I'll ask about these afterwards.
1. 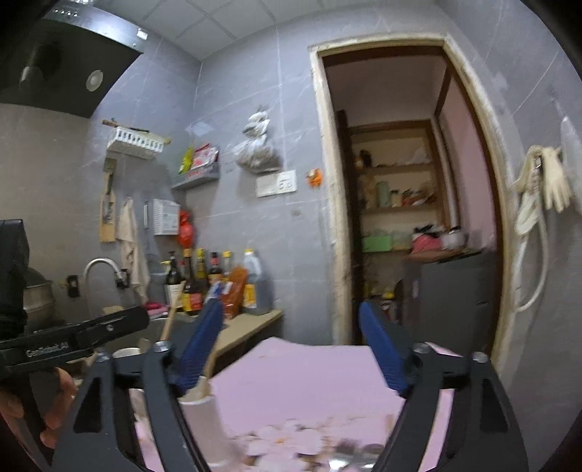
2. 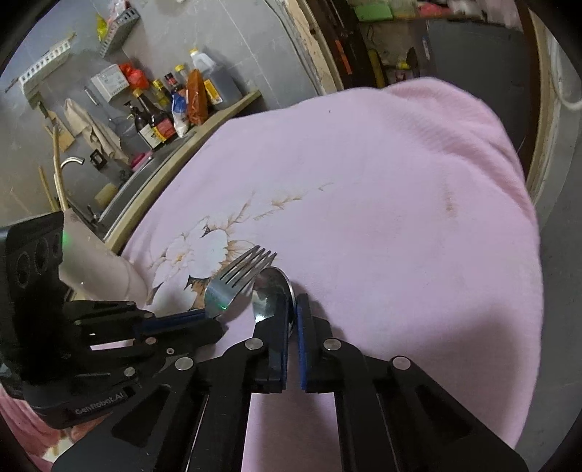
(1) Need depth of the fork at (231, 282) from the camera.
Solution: 14.4 cm
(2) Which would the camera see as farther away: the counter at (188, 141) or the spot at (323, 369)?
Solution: The counter at (188, 141)
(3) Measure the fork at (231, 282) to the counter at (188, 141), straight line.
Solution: 54.4 cm
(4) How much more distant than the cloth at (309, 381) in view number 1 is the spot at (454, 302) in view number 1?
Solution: 52.8 cm
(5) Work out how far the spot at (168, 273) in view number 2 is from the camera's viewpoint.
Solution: 20.0 cm
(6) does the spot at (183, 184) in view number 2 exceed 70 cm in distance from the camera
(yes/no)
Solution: No
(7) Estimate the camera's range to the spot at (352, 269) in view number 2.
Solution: 12.7 cm
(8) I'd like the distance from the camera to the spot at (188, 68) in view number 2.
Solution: 58.0 cm
